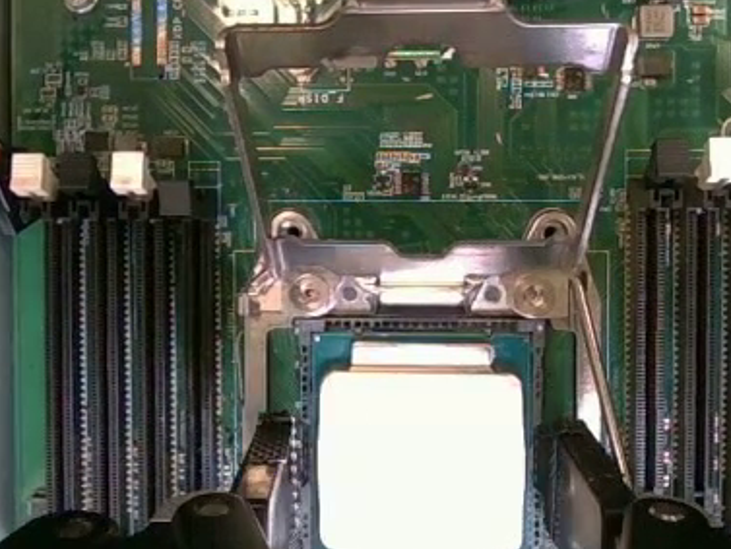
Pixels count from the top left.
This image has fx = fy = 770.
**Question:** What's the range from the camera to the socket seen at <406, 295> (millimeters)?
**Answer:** 159

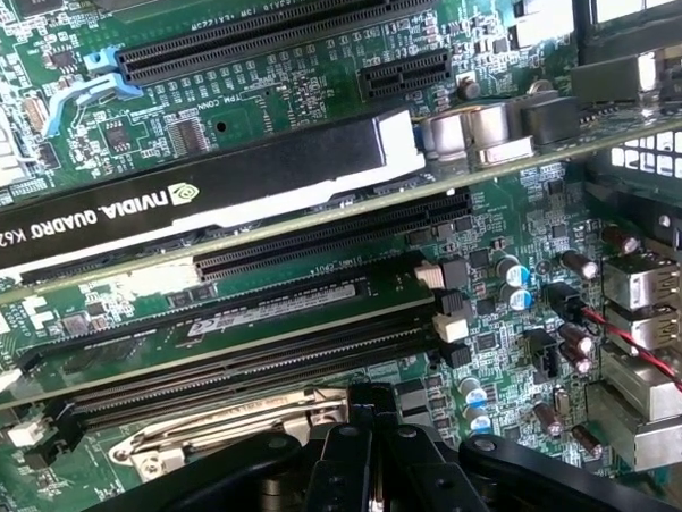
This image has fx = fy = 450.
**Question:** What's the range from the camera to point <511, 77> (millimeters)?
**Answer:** 140

